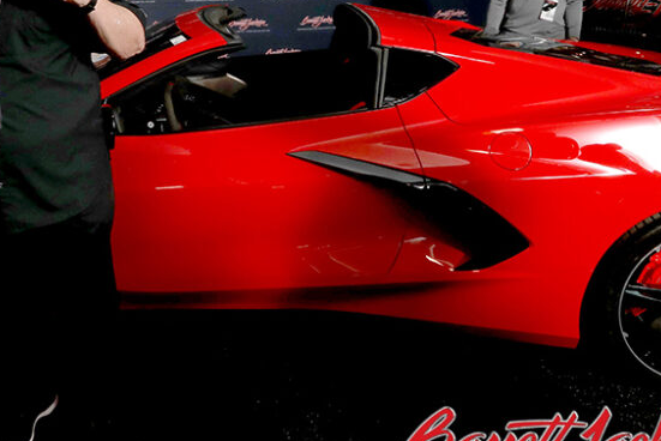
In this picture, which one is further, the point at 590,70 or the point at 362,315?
the point at 362,315

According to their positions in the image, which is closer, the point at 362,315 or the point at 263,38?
the point at 362,315

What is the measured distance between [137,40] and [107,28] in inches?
4.0

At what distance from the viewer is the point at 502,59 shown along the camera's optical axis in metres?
2.13

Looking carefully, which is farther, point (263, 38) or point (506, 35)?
point (263, 38)

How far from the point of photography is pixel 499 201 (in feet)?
6.65

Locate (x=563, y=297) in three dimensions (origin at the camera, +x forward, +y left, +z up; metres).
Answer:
(2.14, -0.70, -0.23)

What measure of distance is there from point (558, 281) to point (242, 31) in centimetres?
411

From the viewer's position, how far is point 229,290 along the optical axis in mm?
2170

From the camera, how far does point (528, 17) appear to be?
384cm

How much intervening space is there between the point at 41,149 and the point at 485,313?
147 centimetres

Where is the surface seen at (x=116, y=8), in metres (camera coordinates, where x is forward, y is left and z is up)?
(1.33, 0.47, 0.47)

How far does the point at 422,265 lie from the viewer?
2135 mm

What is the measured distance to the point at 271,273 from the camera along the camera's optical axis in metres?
2.14

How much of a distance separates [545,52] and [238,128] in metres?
1.07

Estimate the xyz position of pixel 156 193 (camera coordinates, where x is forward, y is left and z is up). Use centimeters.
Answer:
(197, 55, 8)

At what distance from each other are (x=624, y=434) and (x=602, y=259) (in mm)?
528

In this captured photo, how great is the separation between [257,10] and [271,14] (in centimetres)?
14

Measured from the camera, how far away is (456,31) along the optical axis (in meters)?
2.36

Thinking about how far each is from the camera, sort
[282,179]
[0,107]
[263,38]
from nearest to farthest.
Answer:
[0,107], [282,179], [263,38]

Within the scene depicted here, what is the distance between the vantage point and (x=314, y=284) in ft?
7.13

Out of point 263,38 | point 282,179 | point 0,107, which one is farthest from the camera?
point 263,38

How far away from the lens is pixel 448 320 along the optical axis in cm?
223
